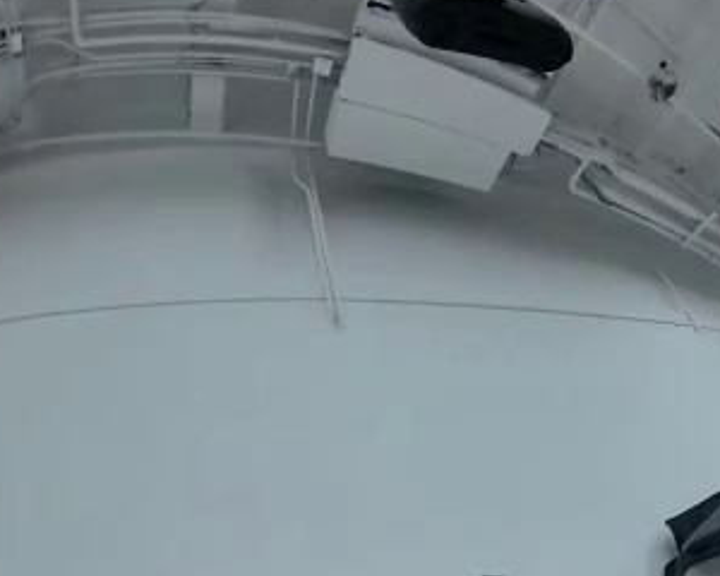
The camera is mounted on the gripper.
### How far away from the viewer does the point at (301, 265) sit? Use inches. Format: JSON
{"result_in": 56.6}

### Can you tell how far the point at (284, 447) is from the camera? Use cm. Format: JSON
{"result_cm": 89.7}

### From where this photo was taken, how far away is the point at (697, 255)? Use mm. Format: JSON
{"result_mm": 3103}

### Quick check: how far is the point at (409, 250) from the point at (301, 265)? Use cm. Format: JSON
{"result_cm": 49.2}

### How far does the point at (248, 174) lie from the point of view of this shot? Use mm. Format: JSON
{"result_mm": 1842}

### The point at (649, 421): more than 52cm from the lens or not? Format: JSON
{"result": true}

